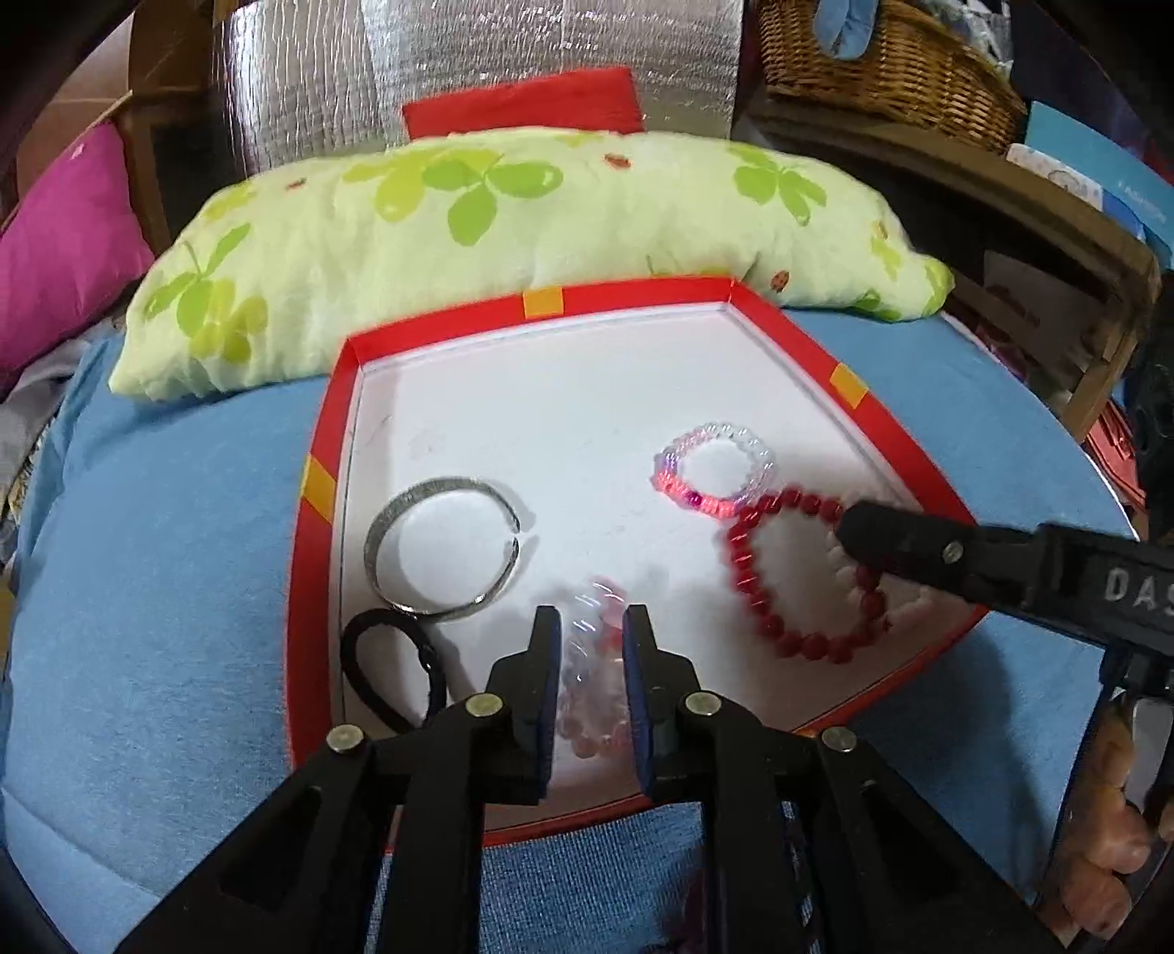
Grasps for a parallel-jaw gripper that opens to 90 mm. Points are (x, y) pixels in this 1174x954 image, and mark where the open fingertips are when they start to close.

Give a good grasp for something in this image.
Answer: [[558, 779], [583, 863]]

